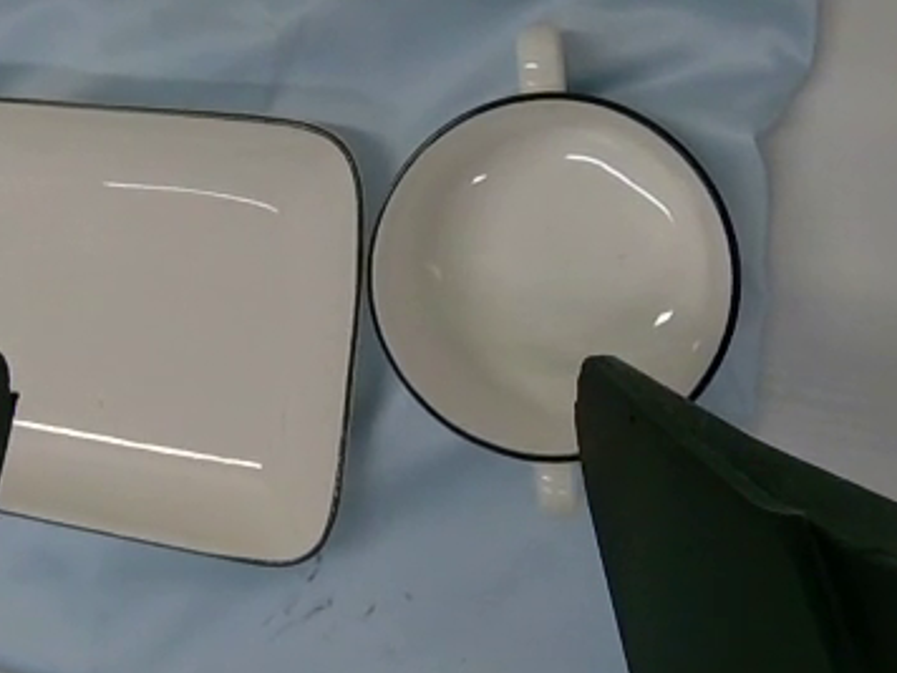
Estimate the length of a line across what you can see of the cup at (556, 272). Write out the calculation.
True size ~ 10.6 cm
Edge pixels: (428, 411), (679, 141)
Size in the image = sqrt((679 - 428)**2 + (411 - 141)**2) = 369 px
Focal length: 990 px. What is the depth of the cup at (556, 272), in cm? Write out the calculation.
Distance = focal length * true size / size in the image = 990 * 10.6 / 369 = 28.4 cm
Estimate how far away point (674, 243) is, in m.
0.29
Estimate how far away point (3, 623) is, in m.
0.40
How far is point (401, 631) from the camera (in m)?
0.35
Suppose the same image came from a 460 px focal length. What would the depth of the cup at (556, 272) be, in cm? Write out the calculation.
Distance = focal length * true size / size in the image = 460 * 10.6 / 369 = 13.2 cm
